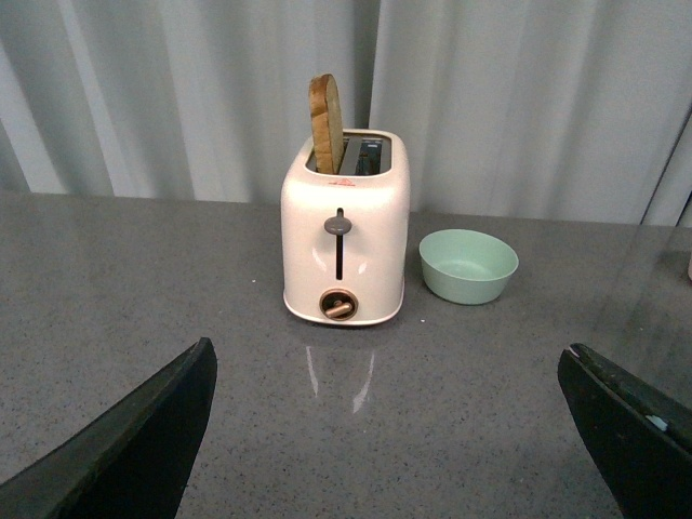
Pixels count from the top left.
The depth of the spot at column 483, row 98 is sixty-two centimetres.
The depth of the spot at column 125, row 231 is sixty-six centimetres.
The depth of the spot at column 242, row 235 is sixty-six centimetres.
